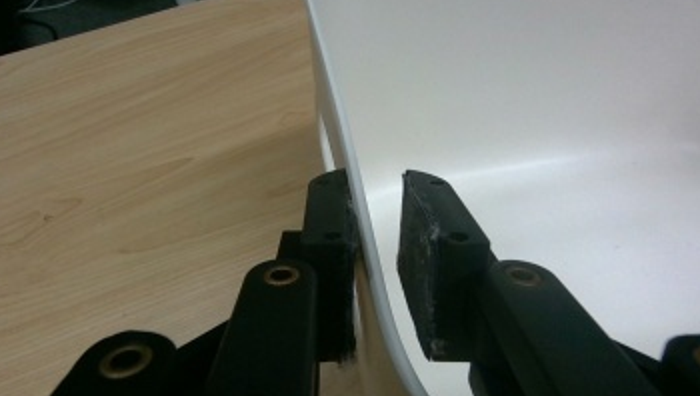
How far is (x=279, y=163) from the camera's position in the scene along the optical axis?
0.925 ft

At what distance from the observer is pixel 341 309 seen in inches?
3.08

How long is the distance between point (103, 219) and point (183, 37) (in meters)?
0.19

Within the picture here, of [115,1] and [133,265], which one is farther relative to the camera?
[115,1]

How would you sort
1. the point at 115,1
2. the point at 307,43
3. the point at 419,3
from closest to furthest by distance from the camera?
1. the point at 419,3
2. the point at 307,43
3. the point at 115,1

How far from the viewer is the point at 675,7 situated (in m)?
0.23

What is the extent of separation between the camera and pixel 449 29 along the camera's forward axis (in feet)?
0.71

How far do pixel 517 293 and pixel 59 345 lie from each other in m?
0.23

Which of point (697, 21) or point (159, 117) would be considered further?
point (159, 117)

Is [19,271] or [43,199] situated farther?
[43,199]

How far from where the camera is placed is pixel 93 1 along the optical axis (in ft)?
5.10

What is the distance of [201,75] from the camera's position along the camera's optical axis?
13.35 inches

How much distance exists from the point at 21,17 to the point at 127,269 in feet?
5.77

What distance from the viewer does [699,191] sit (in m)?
0.25

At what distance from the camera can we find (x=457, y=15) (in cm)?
21.4

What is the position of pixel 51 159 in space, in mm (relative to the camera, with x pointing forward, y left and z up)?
(289, 205, 27)

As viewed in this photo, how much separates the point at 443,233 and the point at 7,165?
32.8cm

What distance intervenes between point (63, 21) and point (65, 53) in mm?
1453

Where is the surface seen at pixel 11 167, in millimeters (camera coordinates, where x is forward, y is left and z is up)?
(286, 231, 21)

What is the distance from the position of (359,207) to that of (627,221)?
0.21 meters

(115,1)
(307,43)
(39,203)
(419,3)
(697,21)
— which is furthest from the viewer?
(115,1)

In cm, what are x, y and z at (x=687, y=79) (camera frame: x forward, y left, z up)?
(24.5, -18.7, 6.6)

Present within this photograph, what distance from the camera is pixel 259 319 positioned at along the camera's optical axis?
0.06 meters
